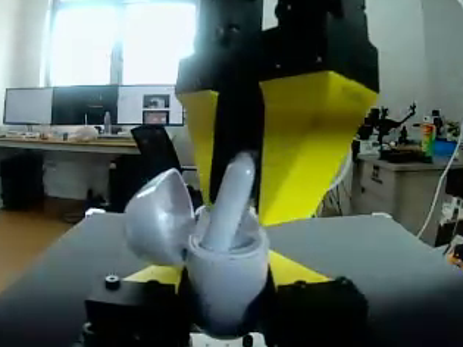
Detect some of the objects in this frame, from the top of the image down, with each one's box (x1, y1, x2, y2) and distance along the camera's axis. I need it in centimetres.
- computer monitor: [116, 85, 184, 126]; 252.0 cm
- computer monitor: [51, 85, 118, 125]; 248.1 cm
- computer monitor: [3, 87, 53, 125]; 243.2 cm
- black office chair: [131, 125, 203, 207]; 190.3 cm

